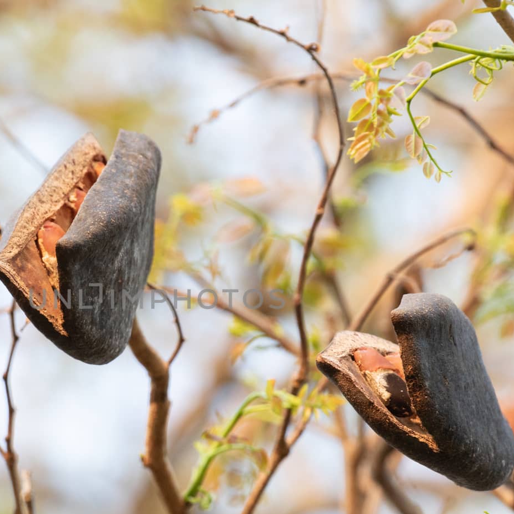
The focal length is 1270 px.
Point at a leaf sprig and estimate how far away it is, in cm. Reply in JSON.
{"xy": [418, 76], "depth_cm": 64.4}
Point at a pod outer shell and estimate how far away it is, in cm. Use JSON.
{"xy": [96, 253], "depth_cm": 62.7}
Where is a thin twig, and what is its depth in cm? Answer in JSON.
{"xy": [324, 195], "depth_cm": 80.4}
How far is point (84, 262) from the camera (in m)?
0.62
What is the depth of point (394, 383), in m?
0.65
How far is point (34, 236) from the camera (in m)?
0.66
